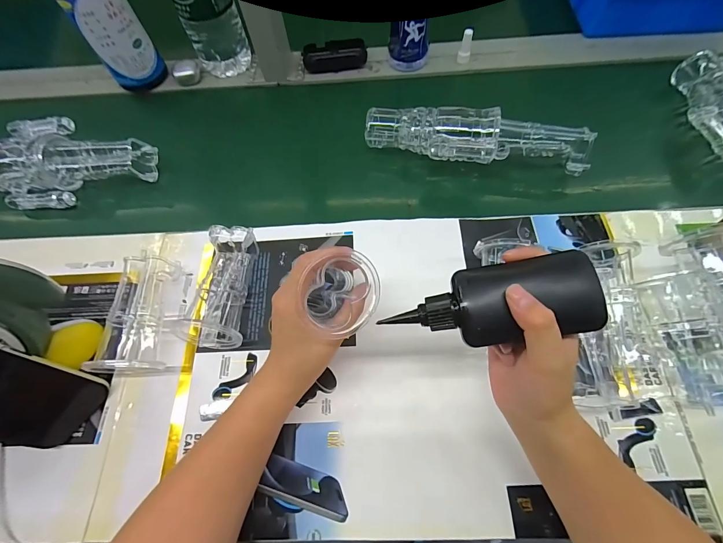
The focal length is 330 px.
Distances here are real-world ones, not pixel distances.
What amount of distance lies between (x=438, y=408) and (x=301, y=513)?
16.2cm

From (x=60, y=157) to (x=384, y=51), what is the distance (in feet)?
1.761

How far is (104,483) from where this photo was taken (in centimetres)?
32.7

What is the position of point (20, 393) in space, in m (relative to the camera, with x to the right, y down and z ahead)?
(-0.397, 0.142, 0.384)

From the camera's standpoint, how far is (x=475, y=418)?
1.043ft

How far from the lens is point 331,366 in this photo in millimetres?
366

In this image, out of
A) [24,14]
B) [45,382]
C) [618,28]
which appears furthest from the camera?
[24,14]

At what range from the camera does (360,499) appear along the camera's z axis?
31.1cm

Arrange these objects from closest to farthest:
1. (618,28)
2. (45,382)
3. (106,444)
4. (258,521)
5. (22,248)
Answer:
(258,521)
(106,444)
(45,382)
(22,248)
(618,28)

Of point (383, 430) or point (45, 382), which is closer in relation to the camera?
point (383, 430)

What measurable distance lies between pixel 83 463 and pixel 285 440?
0.686 ft

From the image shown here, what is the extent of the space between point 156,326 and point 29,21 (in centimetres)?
119.5

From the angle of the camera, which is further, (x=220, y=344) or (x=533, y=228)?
(x=533, y=228)

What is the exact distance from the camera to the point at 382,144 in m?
0.479

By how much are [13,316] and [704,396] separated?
63.7cm

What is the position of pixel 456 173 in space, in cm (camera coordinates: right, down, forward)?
(14.5, -14.8, 50.0)

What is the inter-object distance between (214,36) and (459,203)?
0.565m

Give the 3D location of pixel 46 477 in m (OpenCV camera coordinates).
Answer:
(-0.317, 0.207, 0.331)

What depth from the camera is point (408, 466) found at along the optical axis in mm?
318

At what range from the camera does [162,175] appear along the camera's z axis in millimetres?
685

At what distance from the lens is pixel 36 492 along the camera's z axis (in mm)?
326

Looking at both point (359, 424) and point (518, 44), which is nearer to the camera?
point (359, 424)

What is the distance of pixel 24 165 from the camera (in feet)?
1.456
